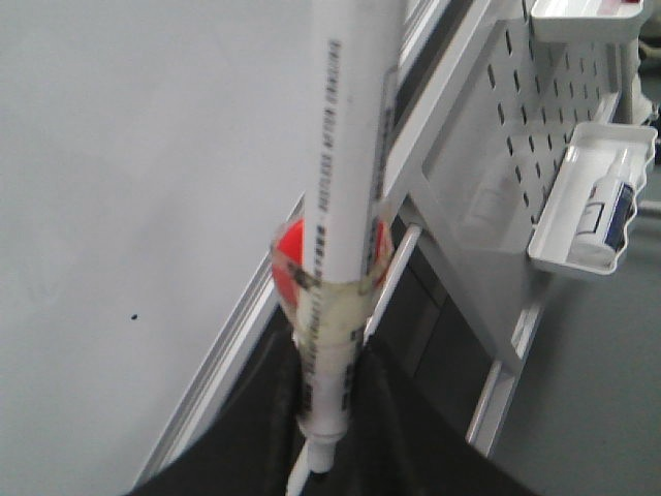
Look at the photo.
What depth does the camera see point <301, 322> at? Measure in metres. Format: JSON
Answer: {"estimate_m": 0.097}
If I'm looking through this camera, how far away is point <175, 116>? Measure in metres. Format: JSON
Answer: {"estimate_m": 0.184}
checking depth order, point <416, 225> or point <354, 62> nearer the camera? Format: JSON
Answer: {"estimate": "point <354, 62>"}
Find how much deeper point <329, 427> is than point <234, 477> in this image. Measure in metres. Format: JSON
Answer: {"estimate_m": 0.043}
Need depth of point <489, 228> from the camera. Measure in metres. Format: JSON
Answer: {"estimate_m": 0.454}
